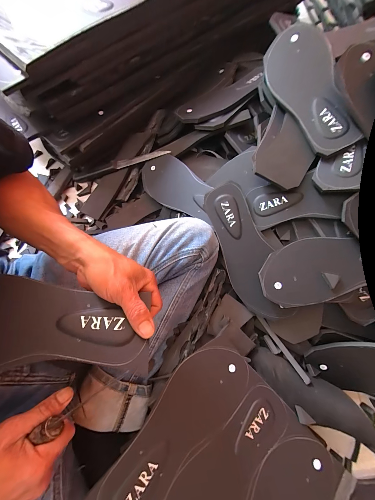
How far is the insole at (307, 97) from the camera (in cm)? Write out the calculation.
Opposite edges: (284, 30), (329, 155)
True size: about 22.5 cm
Size in the image = sqrt((329 - 284)^2 + (155 - 30)^2) = 133 px
Focal length: about 210 px
Distance from the camera = focal length * true size / size in the image = 210 * 22.5 / 133 = 35.5 cm
